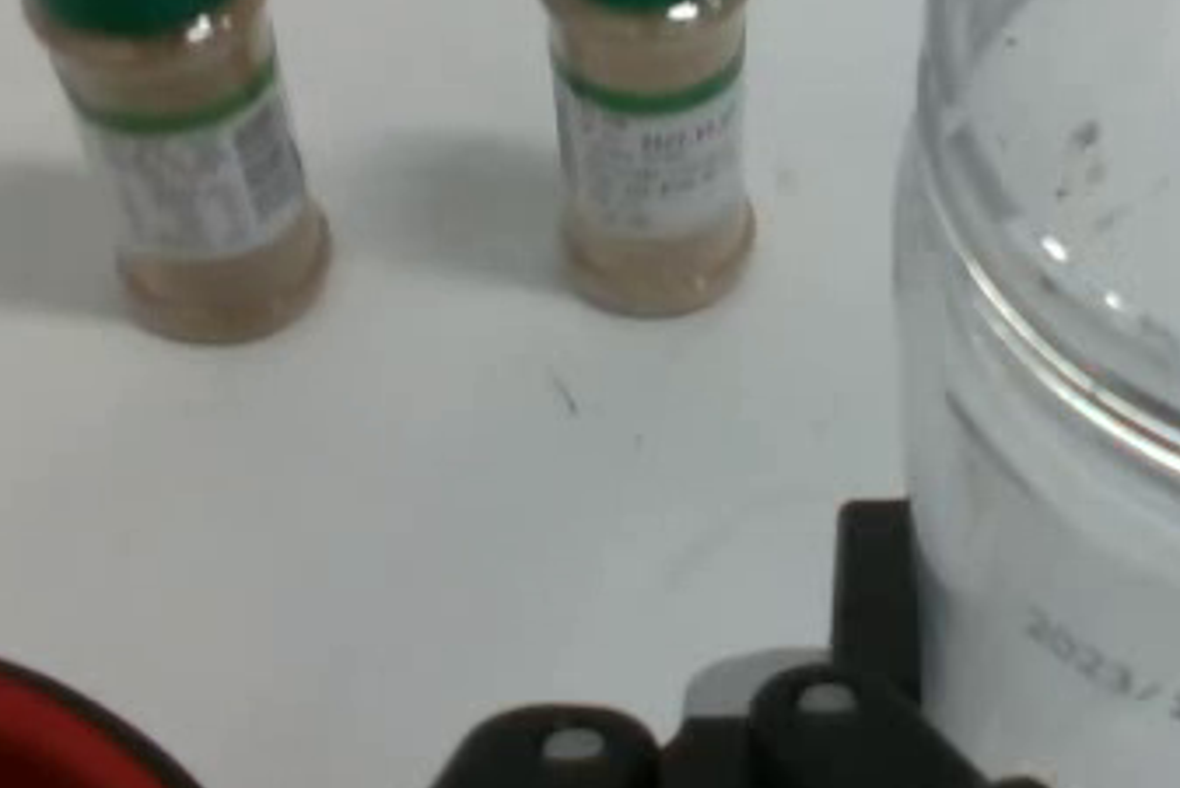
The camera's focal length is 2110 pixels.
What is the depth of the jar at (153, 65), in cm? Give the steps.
True size ≈ 3.4 cm
Edges: (67, 97), (268, 24)
Size in pixels = sqrt((268 - 67)^2 + (97 - 24)^2) = 214 px
Distance from the camera = focal length * true size / size in pixels = 2110 * 3.4 / 214 = 33.5 cm
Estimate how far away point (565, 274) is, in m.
0.408
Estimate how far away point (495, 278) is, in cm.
40.7
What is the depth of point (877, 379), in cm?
39.6
